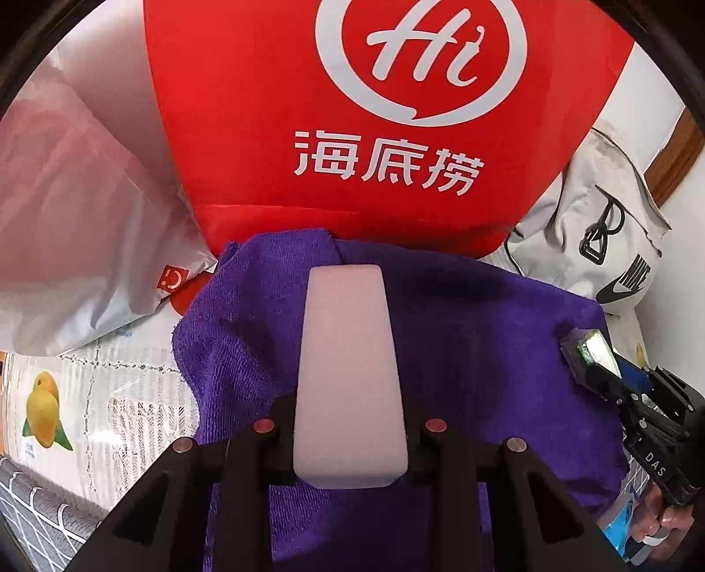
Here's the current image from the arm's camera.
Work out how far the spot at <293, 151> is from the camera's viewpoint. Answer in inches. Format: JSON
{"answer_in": 4.3}
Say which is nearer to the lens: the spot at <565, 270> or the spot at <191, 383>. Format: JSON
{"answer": "spot at <191, 383>"}
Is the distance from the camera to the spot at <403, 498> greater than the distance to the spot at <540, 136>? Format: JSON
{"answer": true}
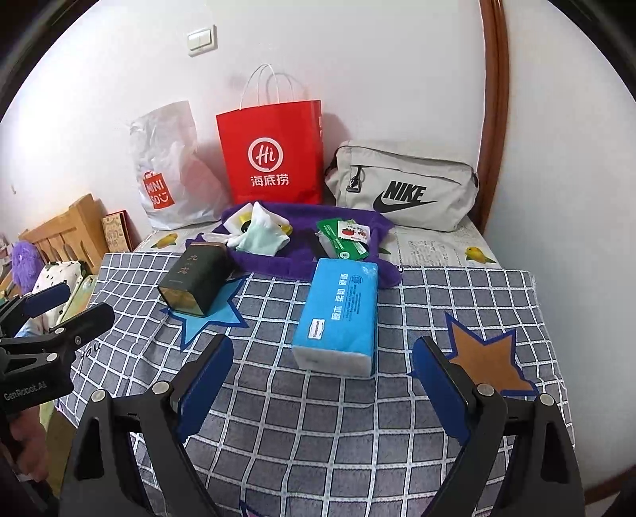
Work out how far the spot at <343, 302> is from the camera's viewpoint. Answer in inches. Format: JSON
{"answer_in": 11.5}
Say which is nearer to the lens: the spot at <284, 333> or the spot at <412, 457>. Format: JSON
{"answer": "spot at <412, 457>"}
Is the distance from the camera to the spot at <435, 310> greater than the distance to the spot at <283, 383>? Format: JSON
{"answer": true}
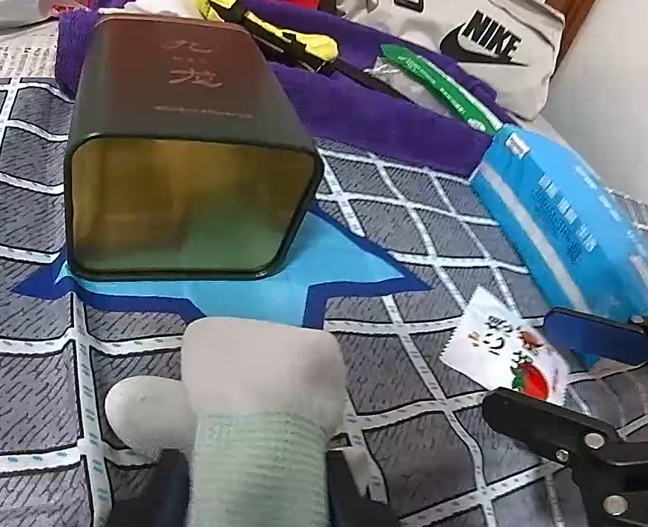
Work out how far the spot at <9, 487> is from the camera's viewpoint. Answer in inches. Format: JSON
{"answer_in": 3.4}
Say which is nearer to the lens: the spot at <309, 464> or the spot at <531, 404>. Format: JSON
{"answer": "spot at <309, 464>"}
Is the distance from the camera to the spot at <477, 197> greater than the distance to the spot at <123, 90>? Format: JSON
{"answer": true}
